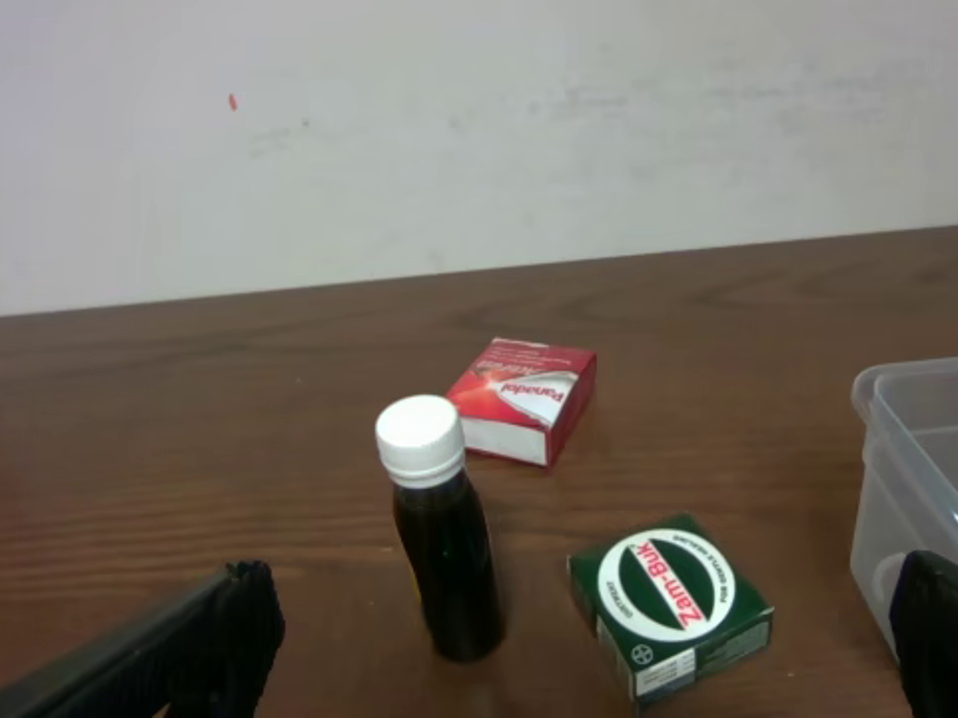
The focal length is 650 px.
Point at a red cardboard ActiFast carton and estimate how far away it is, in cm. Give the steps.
Location: (517, 395)
Opposite edges: (456, 384), (581, 411)
Span in the image = sqrt((581 - 456)**2 + (411 - 384)**2) = 128 px
Physical span ~ 7.6 cm
Distance from the camera = focal length * physical span / span in the image = 650 * 7.6 / 128 = 38.6 cm
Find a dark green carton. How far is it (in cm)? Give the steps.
Location: (677, 615)
Opposite edges: (637, 531), (708, 673)
Span in the image = sqrt((708 - 637)**2 + (673 - 531)**2) = 159 px
Physical span ~ 6.3 cm
Distance from the camera = focal length * physical span / span in the image = 650 * 6.3 / 159 = 25.8 cm
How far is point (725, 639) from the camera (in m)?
0.245
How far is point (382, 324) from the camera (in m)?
0.536
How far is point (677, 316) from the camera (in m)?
0.516
